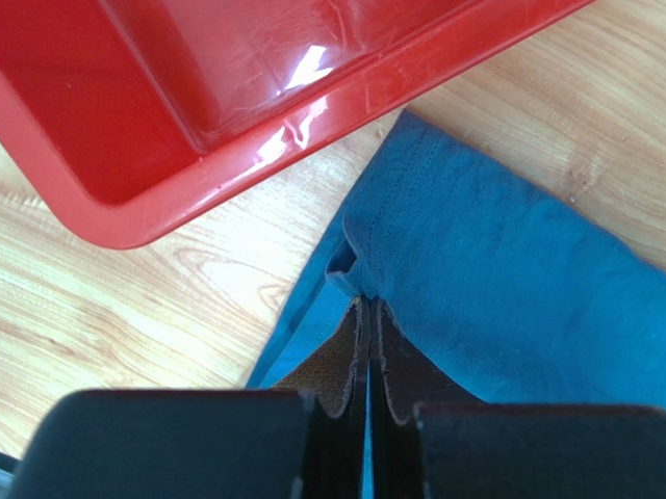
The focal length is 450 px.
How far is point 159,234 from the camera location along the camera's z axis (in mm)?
138

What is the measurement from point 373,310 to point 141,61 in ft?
0.479

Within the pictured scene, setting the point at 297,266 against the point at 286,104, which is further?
the point at 297,266

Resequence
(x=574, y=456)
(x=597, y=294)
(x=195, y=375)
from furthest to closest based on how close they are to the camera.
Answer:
1. (x=195, y=375)
2. (x=597, y=294)
3. (x=574, y=456)

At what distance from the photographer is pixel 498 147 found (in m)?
0.194

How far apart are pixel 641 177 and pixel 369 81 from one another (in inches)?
5.86

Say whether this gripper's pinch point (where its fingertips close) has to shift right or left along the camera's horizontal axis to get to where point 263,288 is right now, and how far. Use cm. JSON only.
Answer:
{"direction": "left", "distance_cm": 4.6}

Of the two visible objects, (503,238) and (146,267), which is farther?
(146,267)

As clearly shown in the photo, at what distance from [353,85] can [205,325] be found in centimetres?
15.9

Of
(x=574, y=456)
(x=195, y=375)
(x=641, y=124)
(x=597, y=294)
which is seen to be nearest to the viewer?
(x=574, y=456)

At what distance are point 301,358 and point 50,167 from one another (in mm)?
141

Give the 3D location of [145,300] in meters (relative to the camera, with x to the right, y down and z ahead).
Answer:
(-0.094, 0.026, 0.234)

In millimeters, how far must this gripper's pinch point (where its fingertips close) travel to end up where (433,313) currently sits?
82

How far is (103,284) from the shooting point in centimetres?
23.4

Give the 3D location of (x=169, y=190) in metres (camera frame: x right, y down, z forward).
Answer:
(-0.047, -0.017, 0.133)

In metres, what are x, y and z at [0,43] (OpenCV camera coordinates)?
(-0.092, -0.057, 0.133)

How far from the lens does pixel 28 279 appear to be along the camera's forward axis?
0.779 ft

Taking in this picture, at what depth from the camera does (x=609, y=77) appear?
18.0 centimetres

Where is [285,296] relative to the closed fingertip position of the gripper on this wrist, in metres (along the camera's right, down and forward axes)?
(-0.036, 0.004, 0.077)

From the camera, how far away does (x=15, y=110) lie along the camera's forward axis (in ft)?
0.429

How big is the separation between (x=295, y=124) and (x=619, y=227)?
0.164 m

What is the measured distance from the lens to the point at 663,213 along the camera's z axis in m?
0.193

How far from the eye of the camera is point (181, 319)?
235 millimetres

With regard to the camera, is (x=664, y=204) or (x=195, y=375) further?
(x=195, y=375)

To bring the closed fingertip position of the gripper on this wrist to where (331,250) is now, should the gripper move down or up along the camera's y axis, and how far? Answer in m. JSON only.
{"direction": "up", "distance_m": 0.019}

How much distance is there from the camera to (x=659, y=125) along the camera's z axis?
183mm

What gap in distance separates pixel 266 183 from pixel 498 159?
0.347ft
